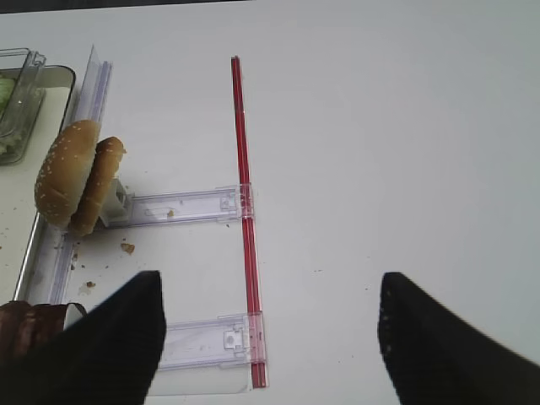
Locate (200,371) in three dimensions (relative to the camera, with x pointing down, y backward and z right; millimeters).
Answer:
(138, -315, -55)

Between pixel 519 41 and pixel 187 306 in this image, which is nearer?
pixel 187 306

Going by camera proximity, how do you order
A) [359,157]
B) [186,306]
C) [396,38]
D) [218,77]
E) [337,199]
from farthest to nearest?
[396,38], [218,77], [359,157], [337,199], [186,306]

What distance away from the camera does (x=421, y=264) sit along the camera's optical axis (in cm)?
36.8

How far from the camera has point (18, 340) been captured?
0.27 metres

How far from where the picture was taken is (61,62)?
535 millimetres

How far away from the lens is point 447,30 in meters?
0.57

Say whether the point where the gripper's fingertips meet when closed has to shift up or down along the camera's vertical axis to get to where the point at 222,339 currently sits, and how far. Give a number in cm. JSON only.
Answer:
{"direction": "down", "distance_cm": 8.6}

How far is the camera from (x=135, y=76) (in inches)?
20.45

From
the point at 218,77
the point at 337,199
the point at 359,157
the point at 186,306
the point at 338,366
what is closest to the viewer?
the point at 338,366

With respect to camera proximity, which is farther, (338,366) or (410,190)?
(410,190)

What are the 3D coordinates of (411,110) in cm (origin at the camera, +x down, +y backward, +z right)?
(-9.3, -48.2, 16.2)

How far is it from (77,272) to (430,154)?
1.201 ft

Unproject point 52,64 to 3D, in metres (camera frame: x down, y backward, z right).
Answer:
(-0.159, -0.528, -0.279)

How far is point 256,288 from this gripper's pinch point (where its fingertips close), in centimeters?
24.1

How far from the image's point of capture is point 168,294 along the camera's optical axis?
35.1 centimetres

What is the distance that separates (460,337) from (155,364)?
0.08 meters

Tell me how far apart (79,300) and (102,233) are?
6.5 cm

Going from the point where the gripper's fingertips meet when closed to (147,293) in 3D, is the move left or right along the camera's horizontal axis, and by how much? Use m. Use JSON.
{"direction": "left", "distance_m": 0.031}

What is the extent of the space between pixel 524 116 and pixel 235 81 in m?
0.34

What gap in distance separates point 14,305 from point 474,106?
0.49 metres

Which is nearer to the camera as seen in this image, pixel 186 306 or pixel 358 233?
pixel 186 306

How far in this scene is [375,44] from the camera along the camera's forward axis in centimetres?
55.5

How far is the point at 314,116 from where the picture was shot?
1.565 ft

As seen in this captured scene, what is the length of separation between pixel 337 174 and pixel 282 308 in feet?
0.51

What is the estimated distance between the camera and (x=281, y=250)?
37.6 centimetres

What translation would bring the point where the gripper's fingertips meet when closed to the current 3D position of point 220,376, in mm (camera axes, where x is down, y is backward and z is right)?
(108, -194, -39)
